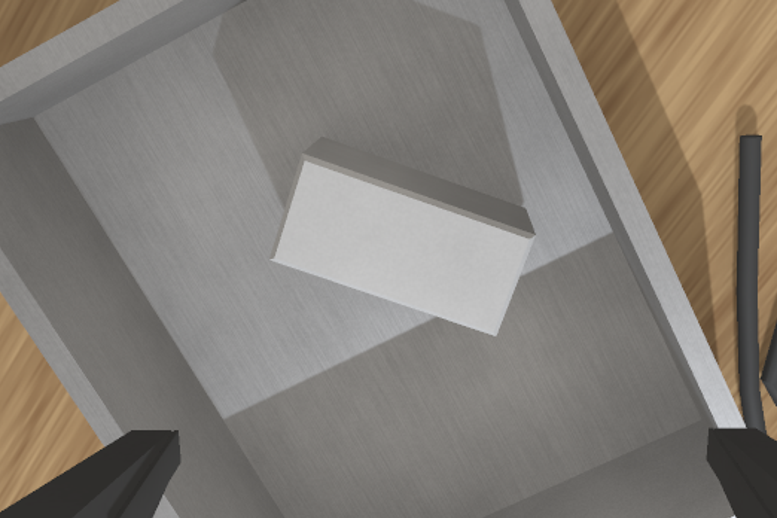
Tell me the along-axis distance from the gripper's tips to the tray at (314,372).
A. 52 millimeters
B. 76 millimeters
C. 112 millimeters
C.
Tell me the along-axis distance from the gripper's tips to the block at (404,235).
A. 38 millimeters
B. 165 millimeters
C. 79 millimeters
C.
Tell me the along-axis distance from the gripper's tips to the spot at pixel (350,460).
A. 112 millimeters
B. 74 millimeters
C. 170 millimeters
A.
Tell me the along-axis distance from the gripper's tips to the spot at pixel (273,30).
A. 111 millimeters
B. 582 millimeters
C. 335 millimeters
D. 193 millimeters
A.
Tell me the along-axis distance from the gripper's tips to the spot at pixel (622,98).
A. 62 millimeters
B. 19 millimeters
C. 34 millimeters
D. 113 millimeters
D.
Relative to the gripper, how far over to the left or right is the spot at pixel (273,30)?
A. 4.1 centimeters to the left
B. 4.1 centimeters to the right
A.
